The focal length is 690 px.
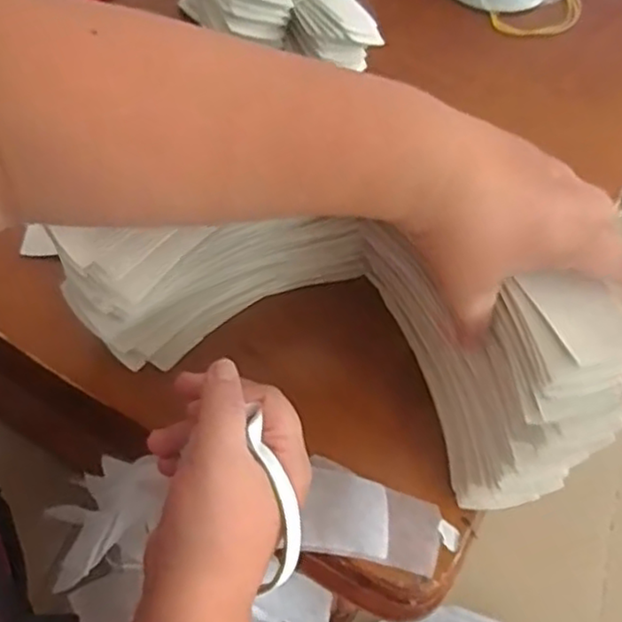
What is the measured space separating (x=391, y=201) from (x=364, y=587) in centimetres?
23.3

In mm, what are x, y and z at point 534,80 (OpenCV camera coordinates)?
(193, -201, 605)

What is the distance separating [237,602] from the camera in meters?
0.31

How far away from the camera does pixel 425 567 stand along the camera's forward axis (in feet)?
1.29

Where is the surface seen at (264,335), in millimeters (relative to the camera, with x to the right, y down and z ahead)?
(-32, 16, 462)

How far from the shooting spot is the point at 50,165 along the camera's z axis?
0.26 meters

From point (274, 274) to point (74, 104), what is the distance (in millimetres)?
225

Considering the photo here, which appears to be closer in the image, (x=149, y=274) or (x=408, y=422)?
(x=149, y=274)

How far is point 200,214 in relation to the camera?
295 mm

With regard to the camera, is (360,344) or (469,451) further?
(360,344)

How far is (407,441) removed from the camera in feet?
1.43

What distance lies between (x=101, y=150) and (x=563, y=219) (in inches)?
8.12

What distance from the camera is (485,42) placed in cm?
62.4

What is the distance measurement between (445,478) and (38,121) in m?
0.30

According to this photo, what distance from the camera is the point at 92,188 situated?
271 millimetres

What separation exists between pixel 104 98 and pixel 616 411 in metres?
0.28

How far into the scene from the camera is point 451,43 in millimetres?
614

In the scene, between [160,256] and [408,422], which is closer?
[160,256]

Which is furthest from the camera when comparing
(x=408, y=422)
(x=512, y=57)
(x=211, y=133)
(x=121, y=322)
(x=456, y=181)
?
(x=512, y=57)

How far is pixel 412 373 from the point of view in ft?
1.46

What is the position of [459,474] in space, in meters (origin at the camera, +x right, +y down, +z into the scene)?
(0.088, 0.097, 0.417)

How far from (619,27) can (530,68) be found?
10.3 cm

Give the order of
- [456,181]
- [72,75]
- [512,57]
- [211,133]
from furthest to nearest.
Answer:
[512,57], [456,181], [211,133], [72,75]
